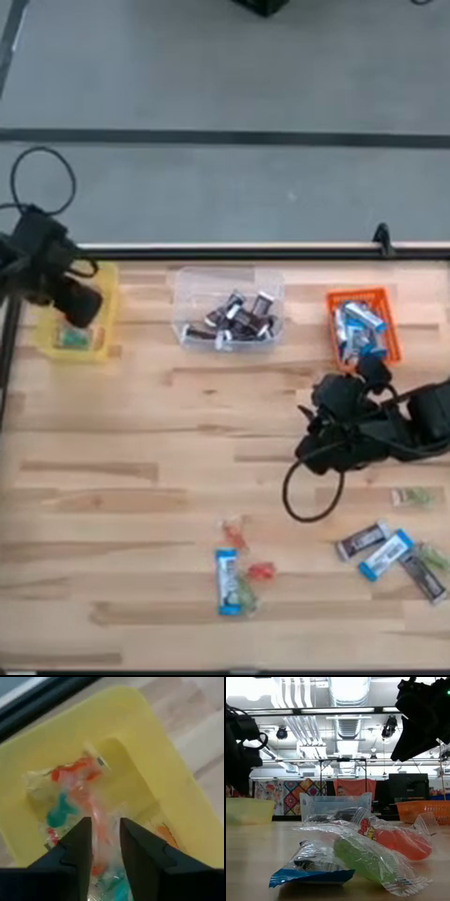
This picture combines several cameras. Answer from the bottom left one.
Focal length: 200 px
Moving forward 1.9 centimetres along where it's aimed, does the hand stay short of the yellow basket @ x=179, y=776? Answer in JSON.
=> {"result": true}
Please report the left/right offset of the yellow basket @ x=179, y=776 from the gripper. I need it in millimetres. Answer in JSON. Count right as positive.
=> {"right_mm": 57}
